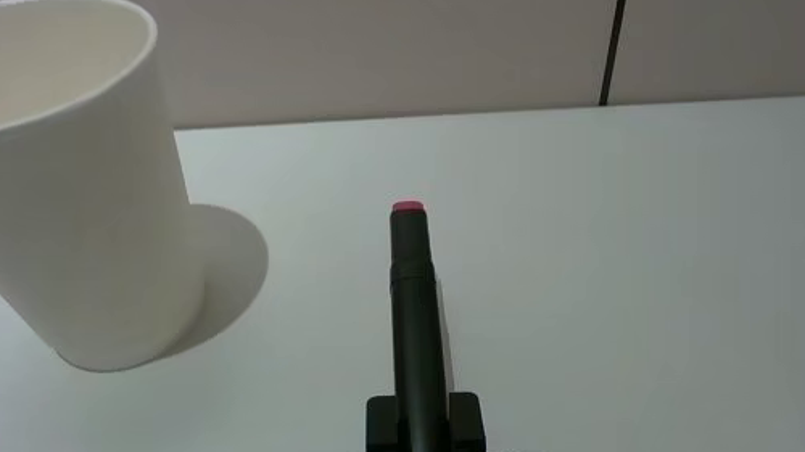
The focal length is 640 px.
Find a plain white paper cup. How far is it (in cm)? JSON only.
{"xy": [36, 150], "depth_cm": 16.6}
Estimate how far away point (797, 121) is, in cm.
34.6
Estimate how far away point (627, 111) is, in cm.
36.0
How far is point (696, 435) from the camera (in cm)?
21.9
